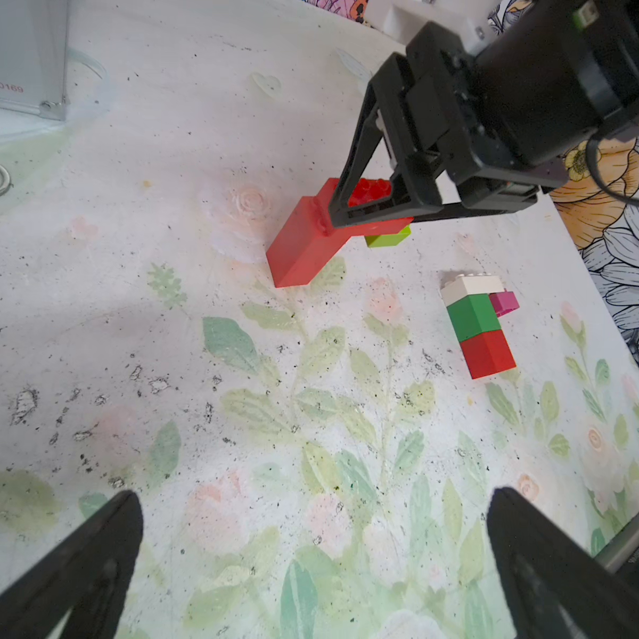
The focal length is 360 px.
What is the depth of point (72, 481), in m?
0.198
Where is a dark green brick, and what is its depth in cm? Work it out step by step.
Pixel: (471, 313)
Opposite edges: (466, 297), (479, 333)
Apparent span = √((479 − 466)² + (333 − 297)²) = 38 px
Actual span ≈ 3.7 cm
Depth = focal length × actual span / apparent span = 360 × 3.7 / 38 = 35.1 cm
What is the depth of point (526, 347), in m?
0.436
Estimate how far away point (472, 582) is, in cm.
28.6
